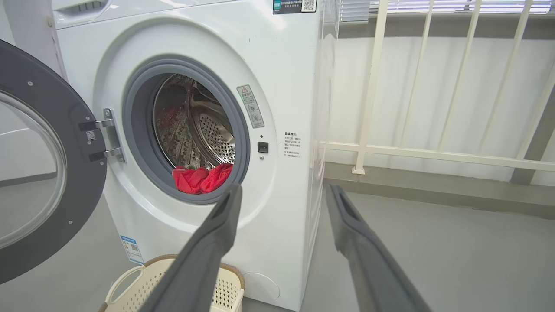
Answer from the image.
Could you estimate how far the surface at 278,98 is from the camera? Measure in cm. 36.1cm
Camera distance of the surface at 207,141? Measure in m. 0.898m
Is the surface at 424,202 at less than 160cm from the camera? yes
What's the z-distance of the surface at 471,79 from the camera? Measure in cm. 101.0cm
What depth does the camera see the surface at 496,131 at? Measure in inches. 42.2in
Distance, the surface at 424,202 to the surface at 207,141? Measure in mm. 1119mm
